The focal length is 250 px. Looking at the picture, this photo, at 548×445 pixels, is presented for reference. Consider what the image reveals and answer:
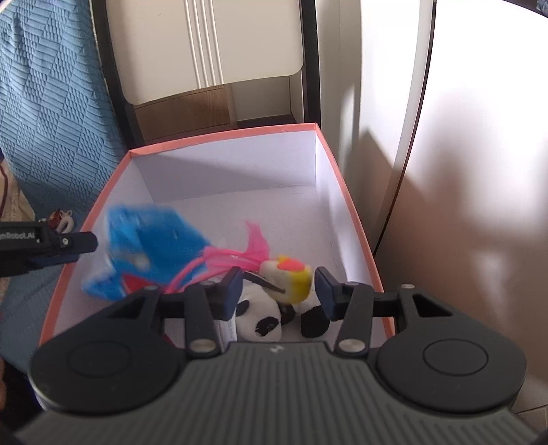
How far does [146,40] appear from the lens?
26.5cm

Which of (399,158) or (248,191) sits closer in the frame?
(399,158)

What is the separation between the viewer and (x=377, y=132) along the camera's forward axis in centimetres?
36.6

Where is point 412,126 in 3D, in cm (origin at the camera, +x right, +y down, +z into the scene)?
(16.9, -11.5, 27.4)

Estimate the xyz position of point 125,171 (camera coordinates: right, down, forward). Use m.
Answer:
(-0.228, -0.069, 0.326)

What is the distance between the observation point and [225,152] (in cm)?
35.5

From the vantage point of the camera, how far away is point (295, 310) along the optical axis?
0.772 feet

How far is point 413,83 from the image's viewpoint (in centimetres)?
23.5

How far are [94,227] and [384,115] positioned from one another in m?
0.418

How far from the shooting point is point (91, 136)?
32.4 centimetres

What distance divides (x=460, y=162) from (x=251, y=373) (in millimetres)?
255

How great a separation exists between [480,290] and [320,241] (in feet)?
0.684

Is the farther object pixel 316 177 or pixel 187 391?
pixel 316 177

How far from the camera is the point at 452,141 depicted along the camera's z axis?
0.205 meters

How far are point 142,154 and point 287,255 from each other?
0.858ft

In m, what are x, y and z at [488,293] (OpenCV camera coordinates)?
(0.199, 0.072, 0.171)

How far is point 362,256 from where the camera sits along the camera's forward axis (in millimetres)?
199

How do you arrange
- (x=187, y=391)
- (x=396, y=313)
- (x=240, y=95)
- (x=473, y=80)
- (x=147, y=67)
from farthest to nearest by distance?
(x=240, y=95), (x=147, y=67), (x=473, y=80), (x=396, y=313), (x=187, y=391)

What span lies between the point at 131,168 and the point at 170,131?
0.577 meters

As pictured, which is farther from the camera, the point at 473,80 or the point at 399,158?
the point at 399,158

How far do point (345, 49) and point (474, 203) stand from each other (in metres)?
0.391

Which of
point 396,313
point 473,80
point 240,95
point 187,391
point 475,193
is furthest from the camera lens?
point 240,95

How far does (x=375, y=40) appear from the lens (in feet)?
0.951
